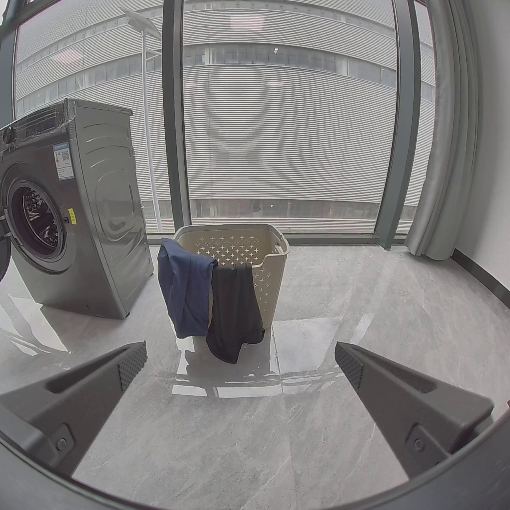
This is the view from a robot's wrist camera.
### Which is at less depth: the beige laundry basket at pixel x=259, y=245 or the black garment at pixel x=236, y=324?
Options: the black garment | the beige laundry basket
the black garment

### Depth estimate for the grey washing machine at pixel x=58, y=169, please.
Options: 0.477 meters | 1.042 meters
0.477 meters

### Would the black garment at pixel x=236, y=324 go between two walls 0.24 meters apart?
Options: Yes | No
Yes

